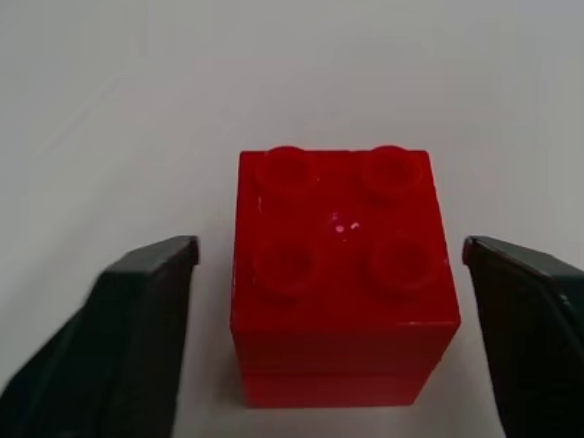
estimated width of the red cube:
3.1 centimetres
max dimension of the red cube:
4.4 centimetres
